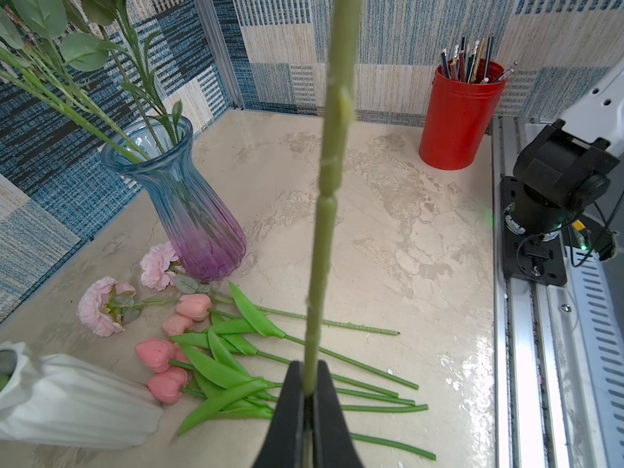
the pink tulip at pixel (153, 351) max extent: 4.4 cm
